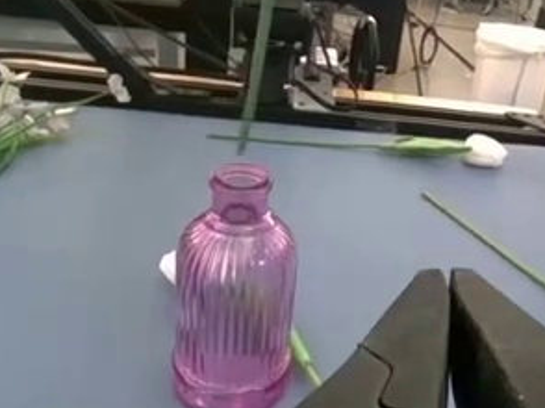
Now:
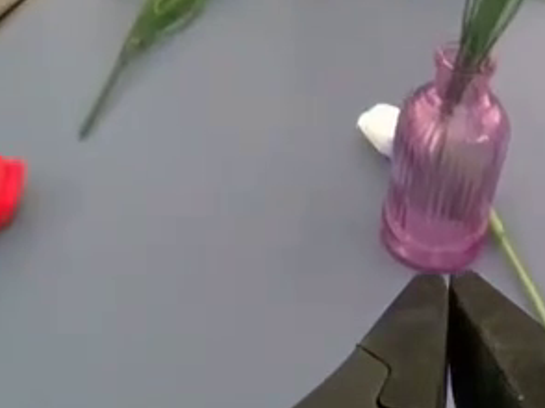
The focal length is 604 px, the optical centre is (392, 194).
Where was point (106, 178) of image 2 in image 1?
out of view
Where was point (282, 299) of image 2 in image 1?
out of view
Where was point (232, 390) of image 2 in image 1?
out of view
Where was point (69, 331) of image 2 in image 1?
out of view
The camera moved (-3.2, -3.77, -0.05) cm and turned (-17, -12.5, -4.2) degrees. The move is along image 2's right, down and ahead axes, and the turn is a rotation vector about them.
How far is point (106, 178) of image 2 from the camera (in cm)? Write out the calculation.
Match in image 1: out of view, so can't triangulate
Depth ≈ 38.3 cm
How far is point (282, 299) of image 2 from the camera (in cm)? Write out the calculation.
Match in image 1: out of view, so can't triangulate
Depth ≈ 33.1 cm
